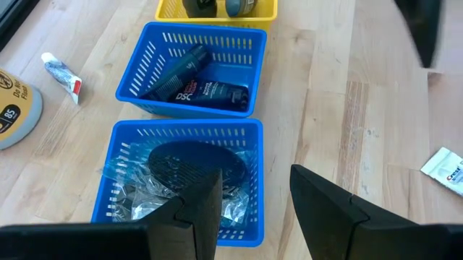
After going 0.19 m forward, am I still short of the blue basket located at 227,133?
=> No
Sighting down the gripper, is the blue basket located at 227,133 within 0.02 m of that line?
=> No
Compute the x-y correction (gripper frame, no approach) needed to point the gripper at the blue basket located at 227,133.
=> Left by 0.017 m, then down by 0.027 m
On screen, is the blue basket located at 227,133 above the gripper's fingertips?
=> Yes
